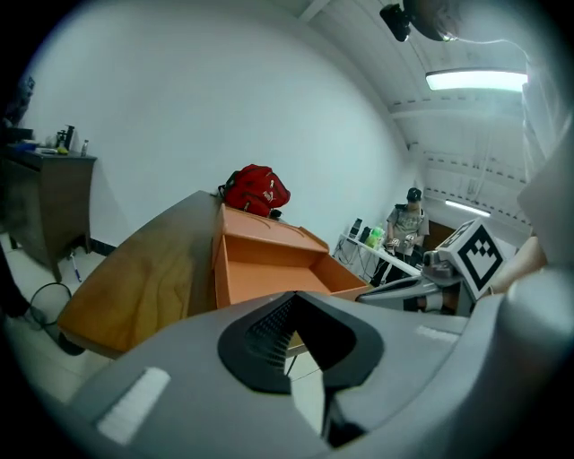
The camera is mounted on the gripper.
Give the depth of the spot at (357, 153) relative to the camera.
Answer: I'd say 129.8 cm.
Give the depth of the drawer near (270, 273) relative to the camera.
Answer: I'd say 25.0 cm.
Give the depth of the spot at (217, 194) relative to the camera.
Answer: I'd say 85.4 cm.
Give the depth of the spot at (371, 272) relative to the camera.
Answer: I'd say 183.8 cm.
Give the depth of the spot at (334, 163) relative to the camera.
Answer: I'd say 121.2 cm.
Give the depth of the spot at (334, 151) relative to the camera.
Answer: I'd say 116.6 cm.
